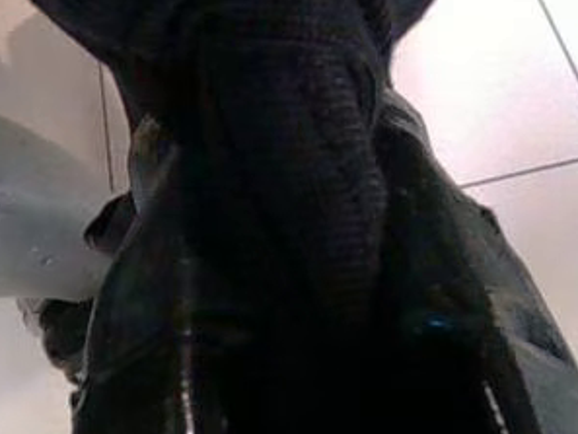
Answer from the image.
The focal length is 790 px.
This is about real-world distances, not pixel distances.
What distance separates the spot at pixel (x=318, y=156) from the spot at pixel (x=522, y=92)? -> ~90.1 cm.
Where along the depth axis is the spot at pixel (x=341, y=156), counting from the camera? -> ~6.2 cm.
Now determine: the spot at pixel (x=28, y=197) or the spot at pixel (x=522, y=92), which is farther from the camera? -> The spot at pixel (x=522, y=92).
dist the spot at pixel (x=341, y=156) to the spot at pixel (x=47, y=226)? -> ~31.6 cm.
Give the range difference of the spot at pixel (x=553, y=139) relative to the spot at pixel (x=47, y=226). -> ~53.0 cm.
